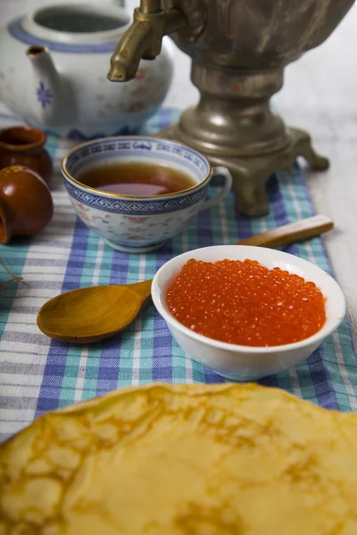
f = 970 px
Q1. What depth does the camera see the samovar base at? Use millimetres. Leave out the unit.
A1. 726

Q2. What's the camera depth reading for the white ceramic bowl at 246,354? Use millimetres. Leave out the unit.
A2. 505

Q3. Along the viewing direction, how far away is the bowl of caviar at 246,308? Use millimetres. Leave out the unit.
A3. 532

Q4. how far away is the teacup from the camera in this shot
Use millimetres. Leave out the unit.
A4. 607

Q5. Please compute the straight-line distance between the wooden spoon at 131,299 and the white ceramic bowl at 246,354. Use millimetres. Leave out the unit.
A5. 108

